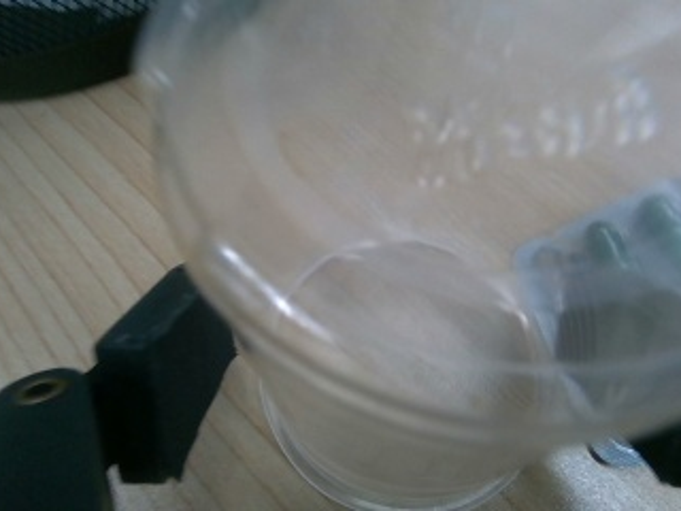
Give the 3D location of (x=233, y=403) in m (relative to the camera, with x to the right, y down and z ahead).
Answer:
(-0.021, 0.029, 0.092)

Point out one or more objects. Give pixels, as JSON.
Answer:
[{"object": "clear plastic cup", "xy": [384, 160]}]

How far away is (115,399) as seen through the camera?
6.1 cm

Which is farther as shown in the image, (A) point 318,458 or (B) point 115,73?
(B) point 115,73

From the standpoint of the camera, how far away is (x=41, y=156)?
150 millimetres

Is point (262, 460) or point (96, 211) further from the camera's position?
point (96, 211)

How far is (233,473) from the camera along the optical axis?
0.350 ft

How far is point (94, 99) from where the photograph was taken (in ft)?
0.52

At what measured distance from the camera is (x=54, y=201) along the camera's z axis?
0.14m

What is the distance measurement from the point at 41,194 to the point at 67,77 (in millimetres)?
44

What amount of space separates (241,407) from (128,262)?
6.1 cm

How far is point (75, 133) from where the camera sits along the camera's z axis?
0.15 metres

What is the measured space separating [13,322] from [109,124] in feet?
0.22

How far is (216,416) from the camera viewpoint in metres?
0.10

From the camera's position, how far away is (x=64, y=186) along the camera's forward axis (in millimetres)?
144

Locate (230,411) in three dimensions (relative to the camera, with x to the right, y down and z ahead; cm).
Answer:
(-2.3, 3.3, 9.9)

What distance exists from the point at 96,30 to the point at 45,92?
0.03m

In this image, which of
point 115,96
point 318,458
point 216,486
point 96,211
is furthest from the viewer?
point 115,96
